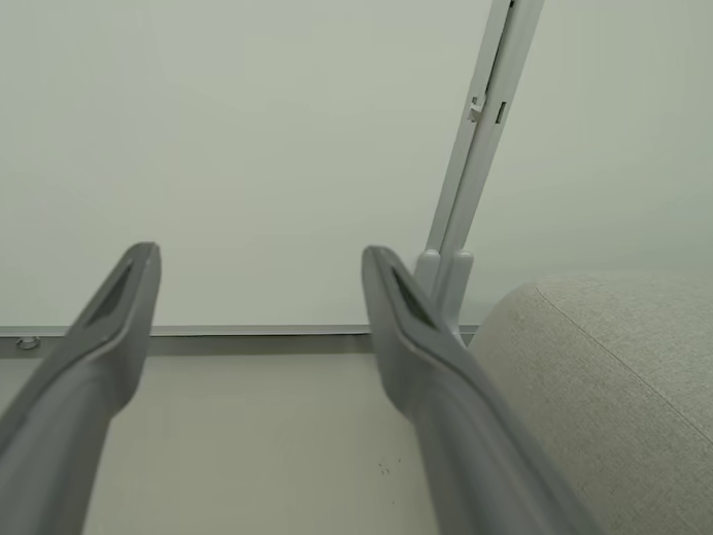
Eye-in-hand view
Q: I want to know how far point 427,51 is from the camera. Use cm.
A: 74.0 centimeters from the camera.
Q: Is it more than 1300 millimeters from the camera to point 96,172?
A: nope
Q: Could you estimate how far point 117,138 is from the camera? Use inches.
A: 25.0 inches, roughly.
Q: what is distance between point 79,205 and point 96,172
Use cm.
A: I'd say 5.6 centimeters.
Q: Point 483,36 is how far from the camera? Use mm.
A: 761 millimeters.
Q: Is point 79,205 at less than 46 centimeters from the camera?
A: nope
